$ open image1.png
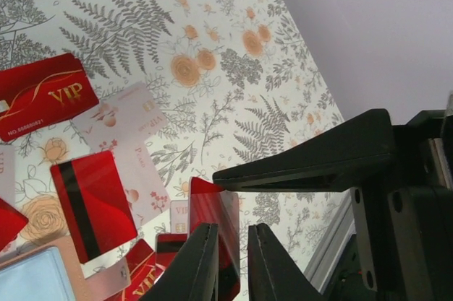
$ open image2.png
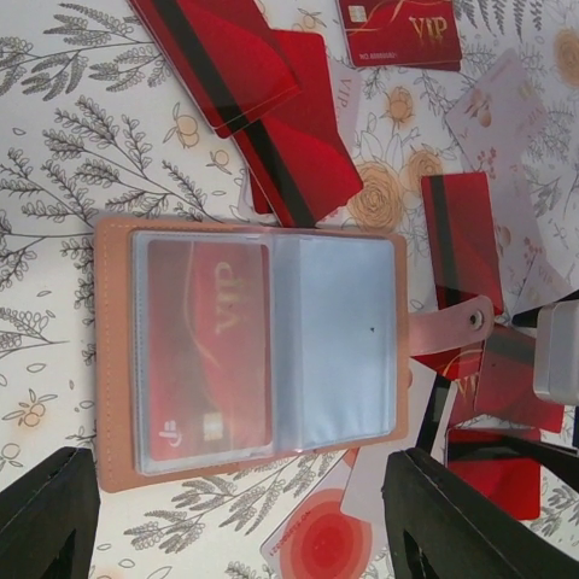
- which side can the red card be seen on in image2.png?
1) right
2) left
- 1)
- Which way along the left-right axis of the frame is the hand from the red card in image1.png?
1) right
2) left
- 1)
